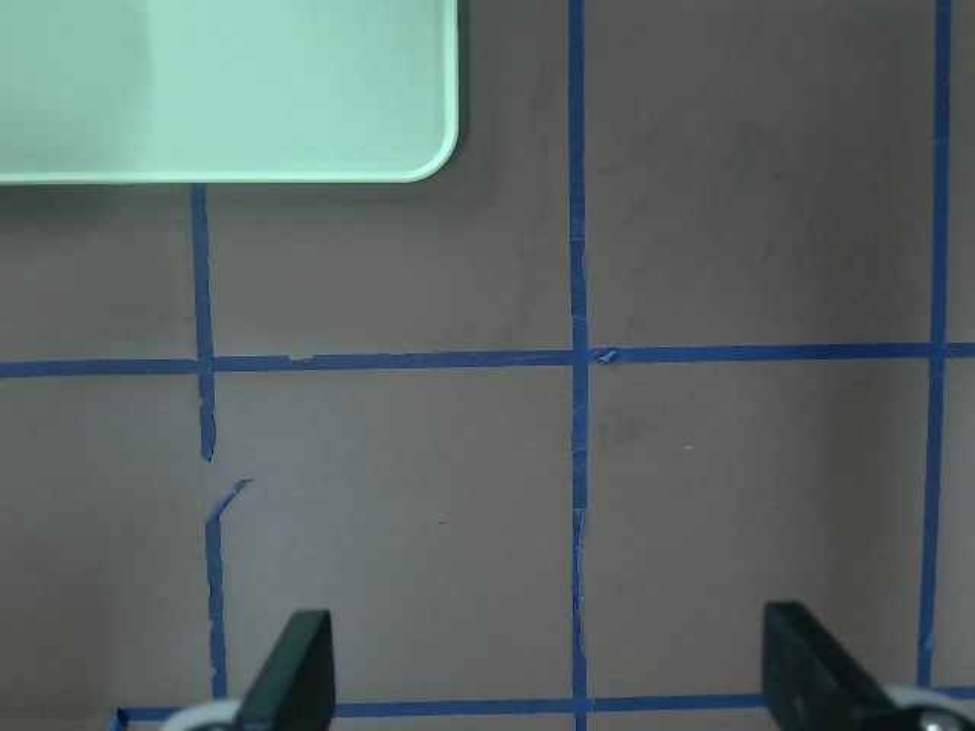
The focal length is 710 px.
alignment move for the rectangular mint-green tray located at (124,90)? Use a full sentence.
Move 243 mm left and 201 mm up to align with the rectangular mint-green tray.
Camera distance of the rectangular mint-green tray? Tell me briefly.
Approximately 439 mm.
